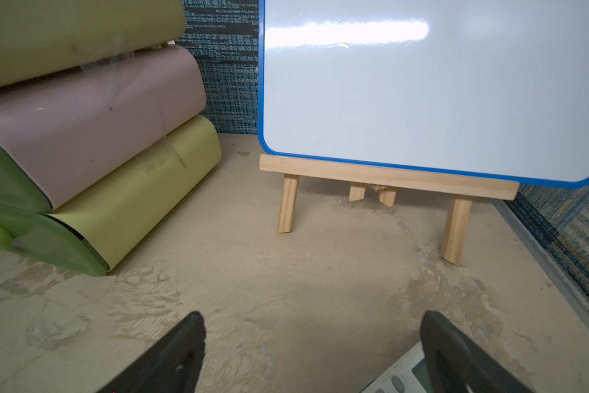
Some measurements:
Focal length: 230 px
[request] To place the wooden easel located at column 432, row 181 at the calculator located at column 397, row 381, would a person move it down or up in the picture?
[reply] Down.
[request] Say left or right: where is the calculator located at column 397, row 381 relative to the gripper in the picture?
[reply] Right.
[request] Seen in this image, does the wooden easel located at column 432, row 181 lie right or left of the gripper?
[reply] Right.
